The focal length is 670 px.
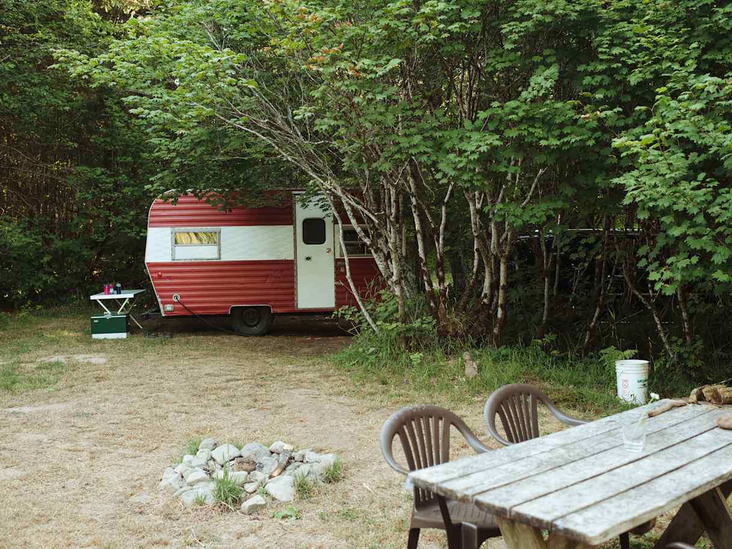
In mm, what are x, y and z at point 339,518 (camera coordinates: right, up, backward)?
(-145, -1334, -3682)

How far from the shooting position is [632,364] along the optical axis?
6064 mm

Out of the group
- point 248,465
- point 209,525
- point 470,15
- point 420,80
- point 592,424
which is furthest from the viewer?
point 420,80

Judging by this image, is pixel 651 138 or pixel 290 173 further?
pixel 290 173

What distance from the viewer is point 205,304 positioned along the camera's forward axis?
1082cm

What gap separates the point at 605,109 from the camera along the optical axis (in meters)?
6.02

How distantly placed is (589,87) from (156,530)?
17.4 ft

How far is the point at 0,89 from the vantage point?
37.4ft

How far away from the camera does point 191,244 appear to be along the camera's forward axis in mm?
10725

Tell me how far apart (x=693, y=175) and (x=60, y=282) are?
491 inches

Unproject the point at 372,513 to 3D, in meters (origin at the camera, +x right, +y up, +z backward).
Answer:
(0.04, -1.33, -3.75)

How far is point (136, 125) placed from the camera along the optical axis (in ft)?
42.5

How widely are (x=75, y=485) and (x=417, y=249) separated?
6165 mm

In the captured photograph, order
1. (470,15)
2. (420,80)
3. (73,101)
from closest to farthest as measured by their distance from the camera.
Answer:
1. (470,15)
2. (420,80)
3. (73,101)

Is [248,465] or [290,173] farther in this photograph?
[290,173]

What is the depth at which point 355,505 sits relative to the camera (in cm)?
387

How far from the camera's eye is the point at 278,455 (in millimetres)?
4375

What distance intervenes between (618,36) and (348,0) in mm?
2467

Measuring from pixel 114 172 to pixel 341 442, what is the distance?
35.1 ft

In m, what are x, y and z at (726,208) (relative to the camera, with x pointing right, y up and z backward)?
(2.61, 0.48, -4.89)

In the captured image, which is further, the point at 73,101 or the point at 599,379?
the point at 73,101

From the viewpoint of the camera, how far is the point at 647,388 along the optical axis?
6.12 m

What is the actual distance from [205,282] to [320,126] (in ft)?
15.6
